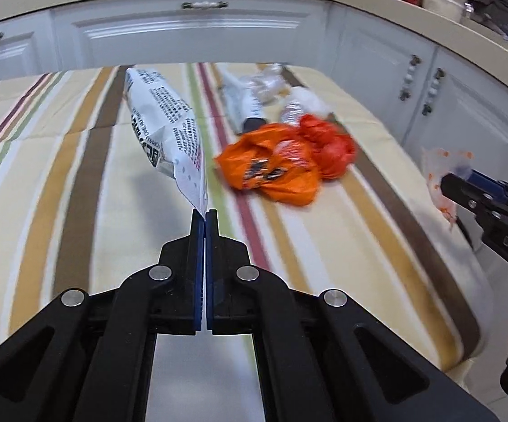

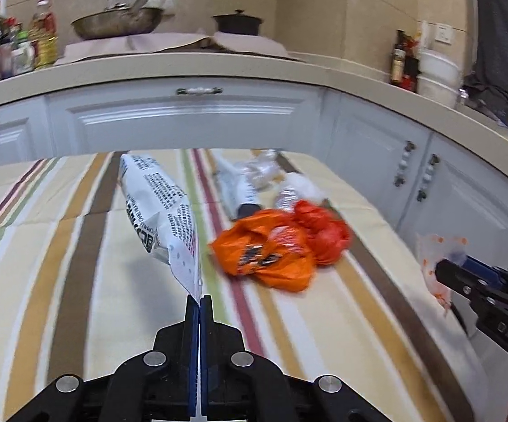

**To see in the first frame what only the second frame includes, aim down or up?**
up

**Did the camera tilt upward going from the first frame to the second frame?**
yes

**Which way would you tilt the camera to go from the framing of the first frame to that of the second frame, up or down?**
up

